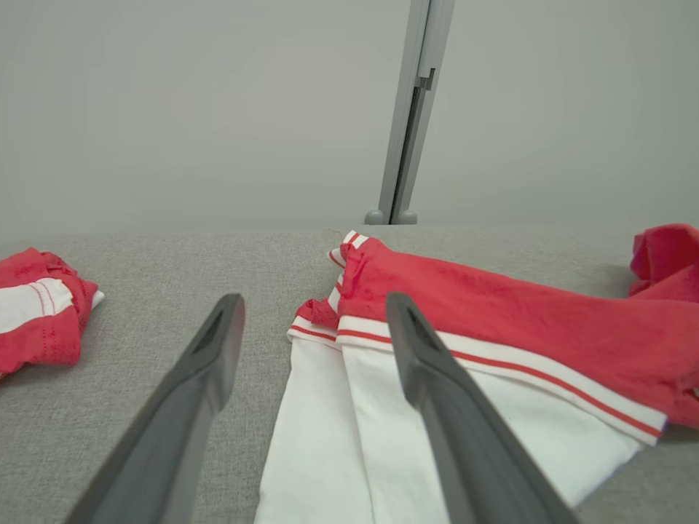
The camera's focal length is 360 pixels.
- quick q: pixel (266, 102) under 100cm from the cam?
- Yes.
- distance from camera to pixel (600, 286)? I need it in centimeters. Use a full sentence.
- By my estimate, pixel (600, 286) is 33.2cm from the camera.
- Tell me which of pixel (188, 479) and pixel (590, 303) sits nearer to the lens. Use a full sentence.
- In this photo, of pixel (188, 479) and pixel (590, 303), the one closer to the camera is pixel (188, 479).
- camera to pixel (21, 425) distance pls
I need it in centimeters. Use a full sentence.
- Pixel (21, 425) is at a depth of 16.8cm.
- farther from camera: pixel (344, 345) or pixel (320, 281)? Use a full sentence.
- Comparing pixel (320, 281) and pixel (344, 345), the more distant object is pixel (320, 281).
- Estimate, in the real 3D scene, the distance from pixel (320, 281) to pixel (188, 479). I need it in centimeters. Use a full sentence.
- The Euclidean distance from pixel (320, 281) to pixel (188, 479) measures 24.2cm.
